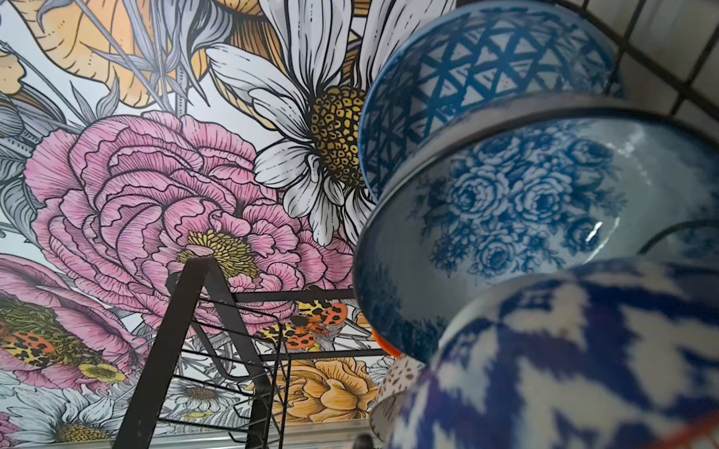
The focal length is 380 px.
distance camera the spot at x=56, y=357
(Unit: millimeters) 596 millimeters.
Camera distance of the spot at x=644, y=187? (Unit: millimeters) 120 millimeters.
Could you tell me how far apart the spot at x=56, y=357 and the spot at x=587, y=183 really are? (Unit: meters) 0.739 meters.
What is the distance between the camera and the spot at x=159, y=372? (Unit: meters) 0.224 meters.
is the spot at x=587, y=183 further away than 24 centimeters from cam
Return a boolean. False
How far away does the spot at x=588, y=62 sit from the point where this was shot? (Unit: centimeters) 13.7 centimeters.
